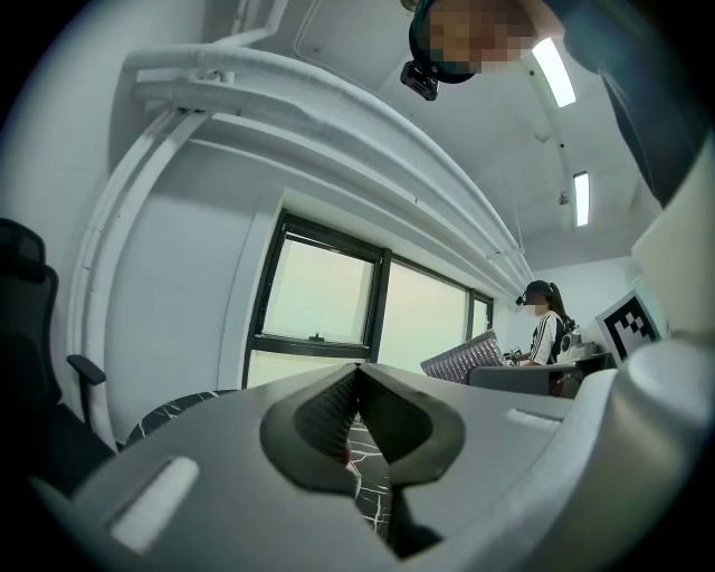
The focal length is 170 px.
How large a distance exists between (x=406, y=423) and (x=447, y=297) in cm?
223.8

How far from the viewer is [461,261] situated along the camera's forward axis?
5.473 feet

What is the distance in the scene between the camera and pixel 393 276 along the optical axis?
1575mm

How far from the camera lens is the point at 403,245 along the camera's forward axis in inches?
52.71

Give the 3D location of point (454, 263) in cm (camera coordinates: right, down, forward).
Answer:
(100.8, -19.3, 157.7)

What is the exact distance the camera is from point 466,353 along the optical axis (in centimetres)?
15.3

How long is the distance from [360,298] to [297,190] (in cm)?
93.9

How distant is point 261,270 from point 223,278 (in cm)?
32.2

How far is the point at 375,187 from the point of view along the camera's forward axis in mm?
1081

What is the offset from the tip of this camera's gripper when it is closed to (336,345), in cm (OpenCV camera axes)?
(-15.0, 42.6, 109.7)

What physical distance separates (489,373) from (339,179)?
122.2 cm

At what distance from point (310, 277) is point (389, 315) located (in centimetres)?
78.1

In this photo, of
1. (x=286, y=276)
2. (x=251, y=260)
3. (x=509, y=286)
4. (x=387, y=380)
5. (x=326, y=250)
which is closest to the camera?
(x=387, y=380)

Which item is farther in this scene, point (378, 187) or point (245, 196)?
point (378, 187)

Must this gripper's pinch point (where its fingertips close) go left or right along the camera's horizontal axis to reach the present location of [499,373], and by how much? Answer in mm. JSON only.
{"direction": "right", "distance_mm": 123}

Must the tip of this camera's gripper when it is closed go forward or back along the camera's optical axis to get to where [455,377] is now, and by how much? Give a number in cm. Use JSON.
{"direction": "forward", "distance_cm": 4.0}

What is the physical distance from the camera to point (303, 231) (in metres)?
1.159

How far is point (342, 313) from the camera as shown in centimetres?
132.6

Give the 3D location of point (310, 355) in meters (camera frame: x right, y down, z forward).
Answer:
(-0.322, 0.521, 1.103)

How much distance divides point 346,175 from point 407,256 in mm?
916

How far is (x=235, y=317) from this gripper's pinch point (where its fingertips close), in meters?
0.803

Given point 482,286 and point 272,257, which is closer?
point 272,257

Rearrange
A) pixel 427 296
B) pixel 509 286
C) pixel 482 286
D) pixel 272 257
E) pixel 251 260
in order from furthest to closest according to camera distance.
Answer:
pixel 509 286 → pixel 482 286 → pixel 427 296 → pixel 272 257 → pixel 251 260

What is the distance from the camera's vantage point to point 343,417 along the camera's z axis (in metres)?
0.085

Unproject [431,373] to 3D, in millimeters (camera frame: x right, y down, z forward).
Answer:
(88, 107, 171)

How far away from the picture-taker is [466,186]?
0.838 m

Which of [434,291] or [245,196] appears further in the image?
[434,291]
